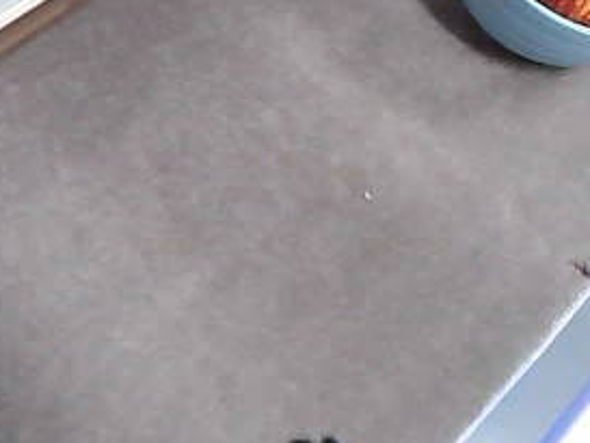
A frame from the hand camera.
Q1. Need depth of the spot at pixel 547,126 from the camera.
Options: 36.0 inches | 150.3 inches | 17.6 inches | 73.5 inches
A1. 17.6 inches

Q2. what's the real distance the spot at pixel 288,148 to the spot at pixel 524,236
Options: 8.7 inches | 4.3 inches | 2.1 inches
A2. 4.3 inches

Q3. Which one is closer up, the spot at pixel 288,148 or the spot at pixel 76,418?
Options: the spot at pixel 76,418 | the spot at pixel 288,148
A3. the spot at pixel 76,418

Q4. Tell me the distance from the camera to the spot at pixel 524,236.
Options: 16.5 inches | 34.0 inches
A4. 16.5 inches

